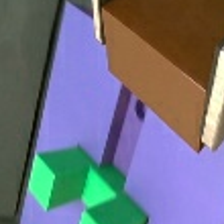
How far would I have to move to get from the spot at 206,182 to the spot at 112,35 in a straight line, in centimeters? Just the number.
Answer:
13.8
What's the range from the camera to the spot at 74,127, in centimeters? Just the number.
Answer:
35.2
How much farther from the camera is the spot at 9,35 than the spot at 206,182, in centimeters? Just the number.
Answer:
18.9
